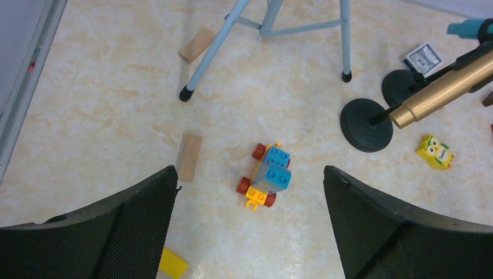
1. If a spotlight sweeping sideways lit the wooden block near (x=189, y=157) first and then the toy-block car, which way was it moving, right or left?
right
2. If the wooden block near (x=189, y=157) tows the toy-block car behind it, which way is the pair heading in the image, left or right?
left
